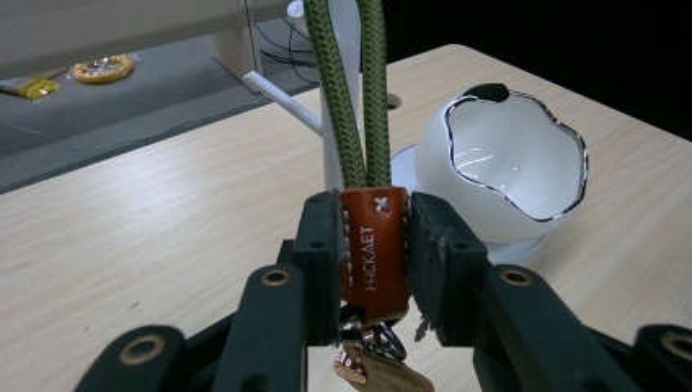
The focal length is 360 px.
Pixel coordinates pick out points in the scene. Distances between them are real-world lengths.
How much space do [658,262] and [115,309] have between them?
0.462 meters

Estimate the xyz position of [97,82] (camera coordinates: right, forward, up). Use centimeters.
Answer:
(-127.6, 179.9, 58.3)

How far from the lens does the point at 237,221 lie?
338 mm

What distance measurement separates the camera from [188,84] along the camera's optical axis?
1.829 metres

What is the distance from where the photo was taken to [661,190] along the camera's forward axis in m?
0.381

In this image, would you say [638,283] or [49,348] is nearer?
[49,348]

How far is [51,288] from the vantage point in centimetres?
28.5

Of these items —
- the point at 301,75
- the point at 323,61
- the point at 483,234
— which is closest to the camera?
the point at 323,61

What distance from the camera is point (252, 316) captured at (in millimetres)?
58

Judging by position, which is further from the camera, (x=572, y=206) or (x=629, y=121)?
(x=629, y=121)

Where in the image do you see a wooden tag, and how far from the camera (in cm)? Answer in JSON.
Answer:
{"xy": [384, 371], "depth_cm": 9.7}

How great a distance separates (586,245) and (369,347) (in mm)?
316

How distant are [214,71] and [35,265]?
1861mm

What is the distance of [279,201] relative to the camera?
358mm

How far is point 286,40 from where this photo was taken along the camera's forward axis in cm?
216.1

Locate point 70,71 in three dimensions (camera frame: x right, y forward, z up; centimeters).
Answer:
(-147.1, 187.7, 66.9)

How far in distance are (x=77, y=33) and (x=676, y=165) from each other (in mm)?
1637

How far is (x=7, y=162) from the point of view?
1373 mm
